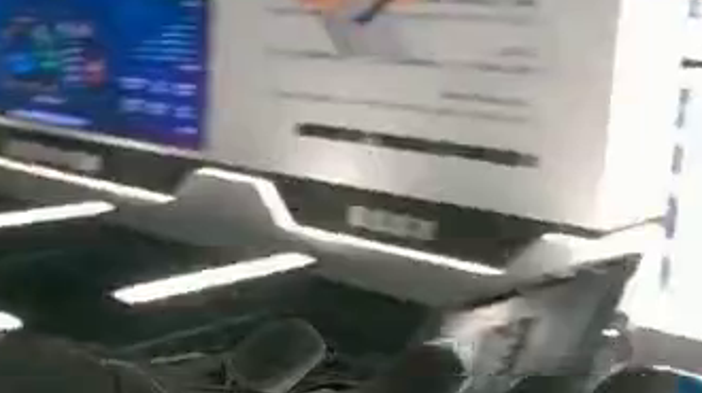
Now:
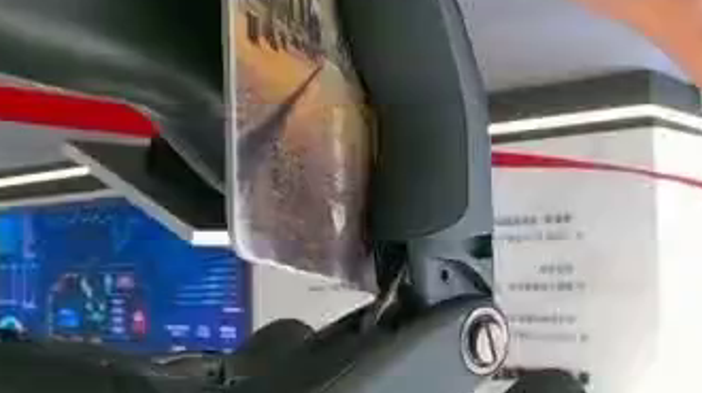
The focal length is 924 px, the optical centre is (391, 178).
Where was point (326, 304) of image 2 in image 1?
[285, 68]
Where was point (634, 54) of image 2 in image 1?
out of view
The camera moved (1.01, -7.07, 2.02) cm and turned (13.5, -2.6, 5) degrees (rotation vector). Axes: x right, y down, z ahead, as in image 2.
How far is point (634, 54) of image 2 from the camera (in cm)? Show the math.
Same point in image 1: out of view, so can't triangulate
Estimated depth: about 514.0 cm
